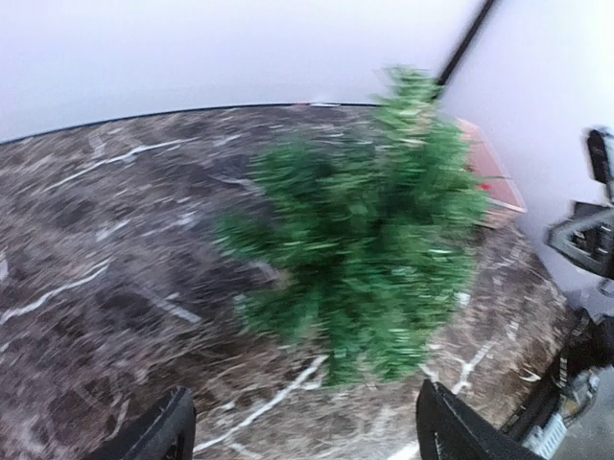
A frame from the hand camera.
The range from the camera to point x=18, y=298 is 28.4 centimeters.
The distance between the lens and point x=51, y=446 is 21.3 centimeters.
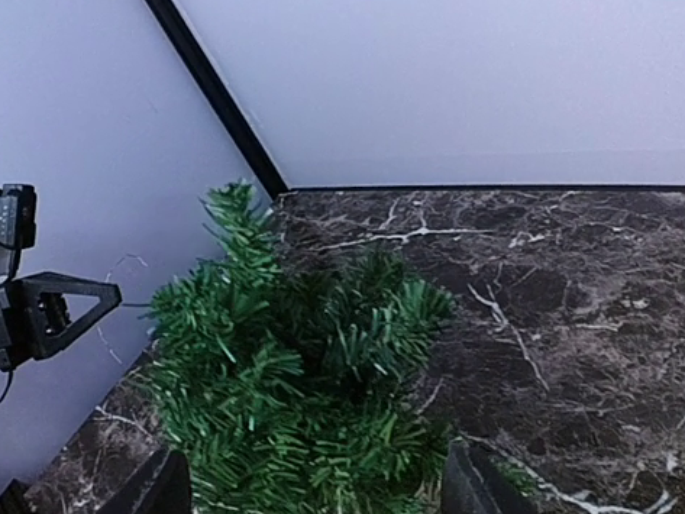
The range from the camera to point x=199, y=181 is 85.2 centimeters.
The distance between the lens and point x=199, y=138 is 84.5 centimeters.
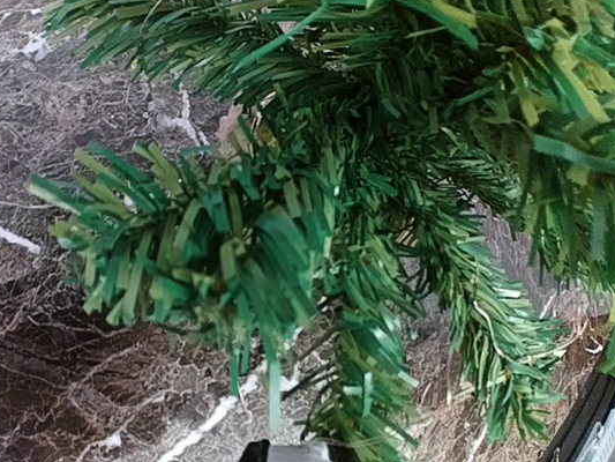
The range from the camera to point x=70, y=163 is 18.8 centimeters.
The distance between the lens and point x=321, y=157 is 10.2 centimeters.
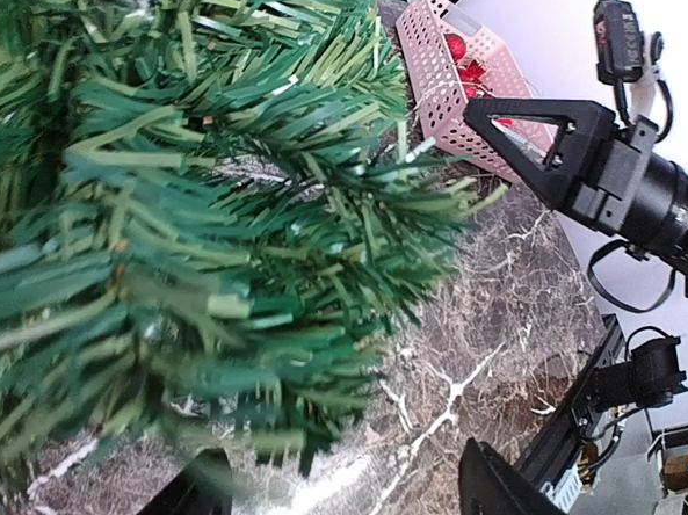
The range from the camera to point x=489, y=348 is 39.1 centimeters.
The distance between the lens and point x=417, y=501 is 27.9 centimeters.
